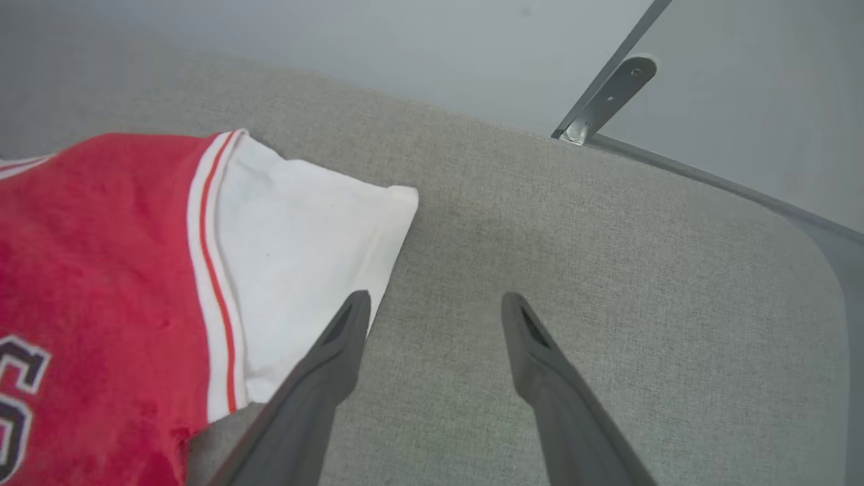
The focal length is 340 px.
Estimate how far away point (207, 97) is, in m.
0.227
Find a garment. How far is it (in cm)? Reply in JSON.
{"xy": [139, 309], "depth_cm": 17.5}
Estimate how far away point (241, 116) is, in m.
0.225
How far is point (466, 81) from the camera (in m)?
0.402
